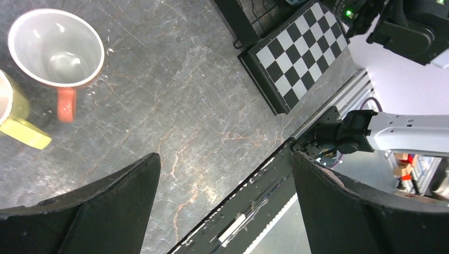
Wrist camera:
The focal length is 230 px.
- If you pan a magnifier upward starting at the photo's bottom edge, which of the yellow cup at (16,127) or the orange mug at (55,44) does it pass over first?
- The yellow cup
- To push the yellow cup at (16,127) off the farther of the photo's left and right edges, which side of it do I poke, right or left?
- Left
